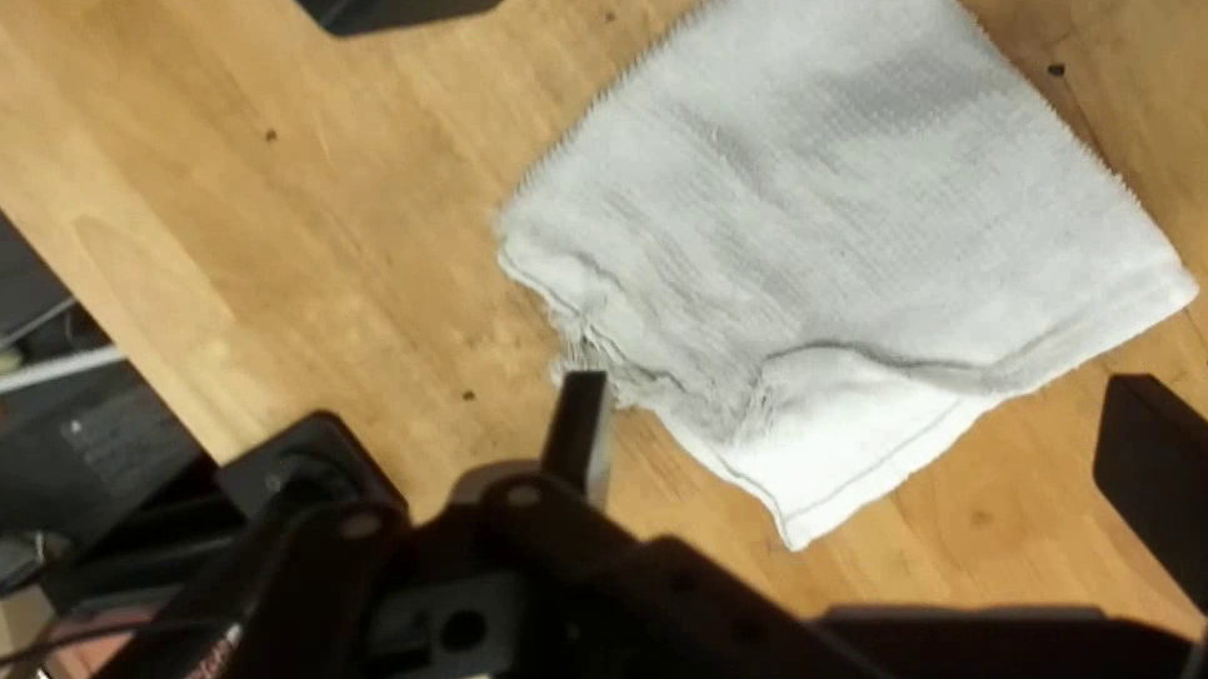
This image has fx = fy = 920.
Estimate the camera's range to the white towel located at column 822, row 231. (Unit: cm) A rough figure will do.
38 cm
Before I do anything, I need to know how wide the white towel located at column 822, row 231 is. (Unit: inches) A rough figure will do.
8 in
